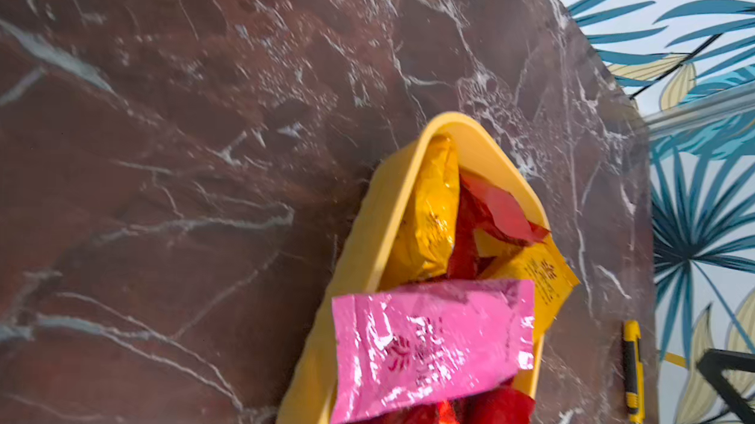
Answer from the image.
Question: If someone assumed the pink sachet at (433, 341) was exactly as large as the red sachet at (497, 411), would they overestimate or underestimate the size of the pink sachet at (433, 341)?
Options: overestimate | underestimate
Answer: underestimate

Question: Would the red sachet at (497, 411) have a smaller row number than the pink sachet at (433, 341) in an image array where row 0 is the top?
Options: yes | no
Answer: no

